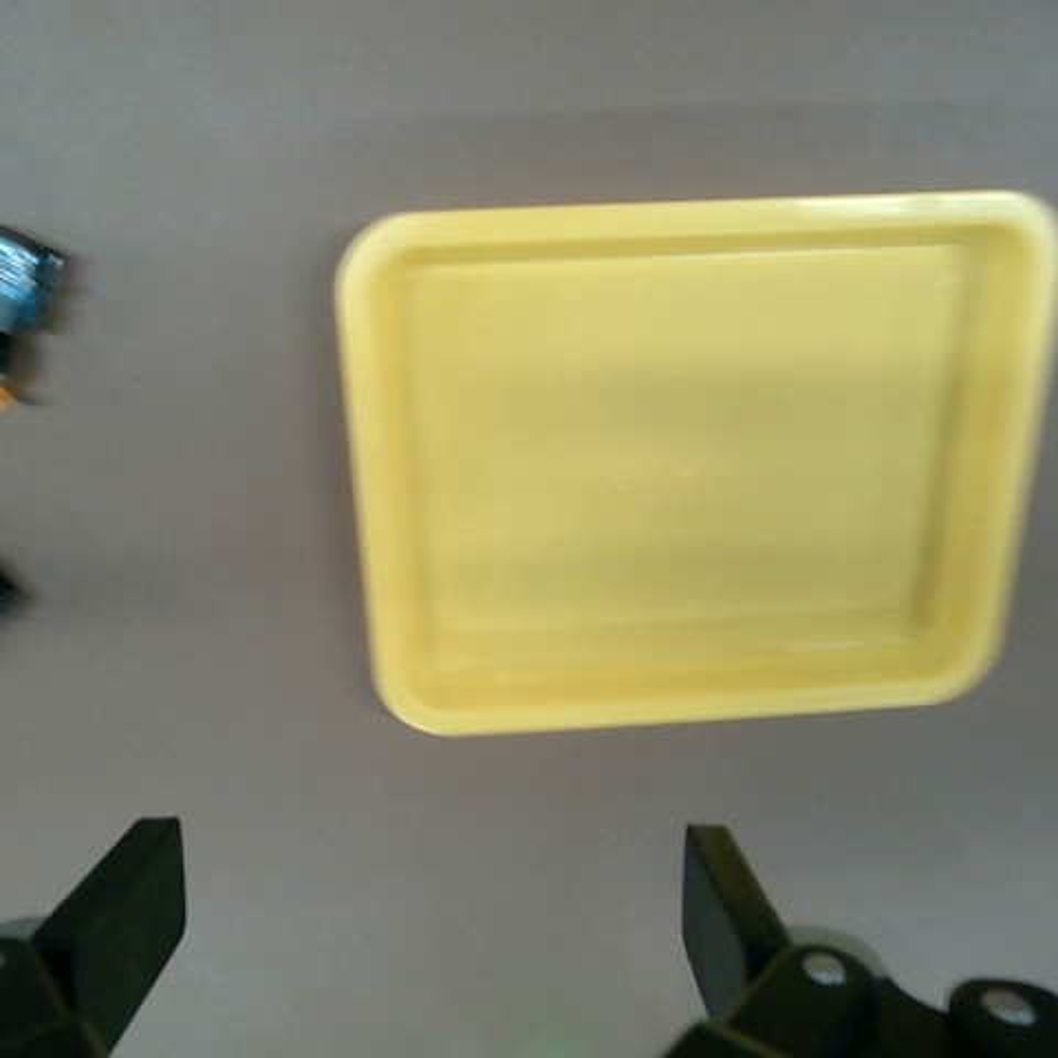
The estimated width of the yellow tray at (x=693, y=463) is 33.9 cm.
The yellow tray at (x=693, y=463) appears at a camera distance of 44.4 cm.
